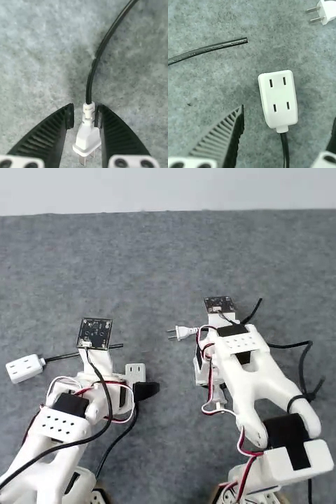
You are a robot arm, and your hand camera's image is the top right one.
### What gripper opening do I need for the white plastic outlet block near (276,99)? No need to be exact. Use a full sentence.
A gripper closing on the white plastic outlet block near (276,99) needs an opening of about 31 mm.

### Report the longest visible dimension of the white plastic outlet block near (276,99). No need to be exact. Use a full sentence.
Physically, the white plastic outlet block near (276,99) is about 56 mm in length.

